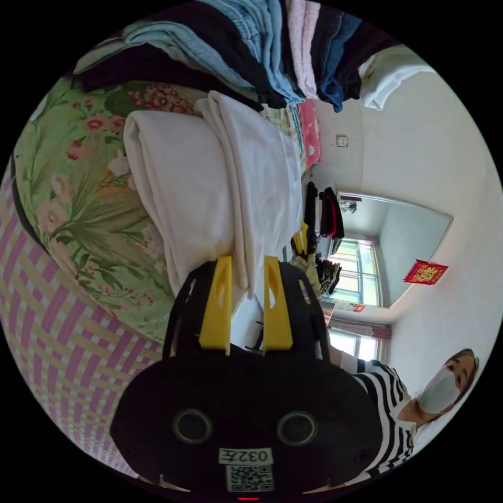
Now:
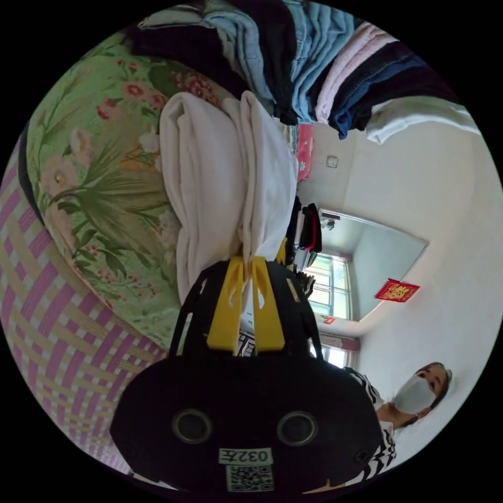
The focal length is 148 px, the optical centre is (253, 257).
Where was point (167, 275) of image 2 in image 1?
[161, 284]
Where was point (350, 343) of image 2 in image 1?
[381, 331]
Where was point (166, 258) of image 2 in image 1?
[157, 268]
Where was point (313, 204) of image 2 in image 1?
[329, 188]
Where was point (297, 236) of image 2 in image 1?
[317, 223]
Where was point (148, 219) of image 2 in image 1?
[131, 235]
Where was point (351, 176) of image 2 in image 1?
[365, 153]
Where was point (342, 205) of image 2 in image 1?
[360, 186]
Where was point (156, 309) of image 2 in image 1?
[156, 316]
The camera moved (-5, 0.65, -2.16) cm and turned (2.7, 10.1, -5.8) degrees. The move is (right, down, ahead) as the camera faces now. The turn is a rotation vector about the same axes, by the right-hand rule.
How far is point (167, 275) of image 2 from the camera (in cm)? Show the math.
Same point in image 1: (161, 284)
Lens distortion: too large to triangulate
Depth by eye ≈ 17.8 cm
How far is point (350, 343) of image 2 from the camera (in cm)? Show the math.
Same point in image 1: (381, 331)
Lens distortion: too large to triangulate
Depth by eye ≈ 303.7 cm
